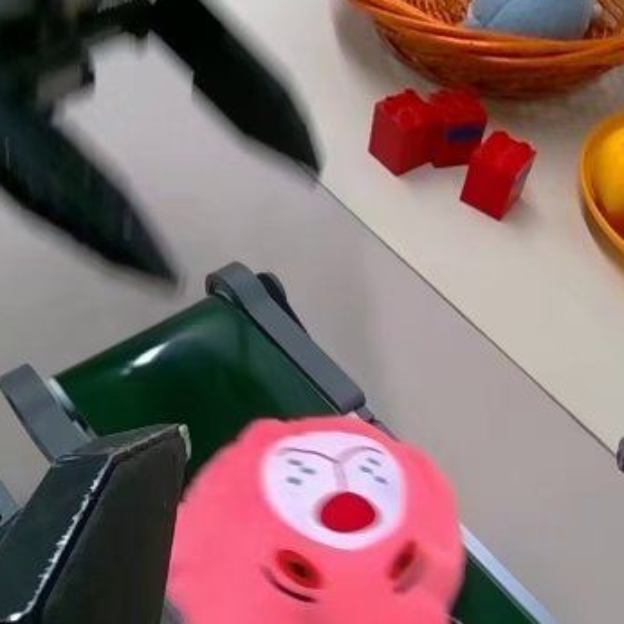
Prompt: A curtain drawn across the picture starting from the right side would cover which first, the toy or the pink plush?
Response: the toy

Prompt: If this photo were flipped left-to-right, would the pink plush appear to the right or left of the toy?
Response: right

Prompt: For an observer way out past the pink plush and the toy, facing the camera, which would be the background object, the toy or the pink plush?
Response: the pink plush

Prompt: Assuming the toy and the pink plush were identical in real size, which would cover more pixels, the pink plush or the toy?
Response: the pink plush

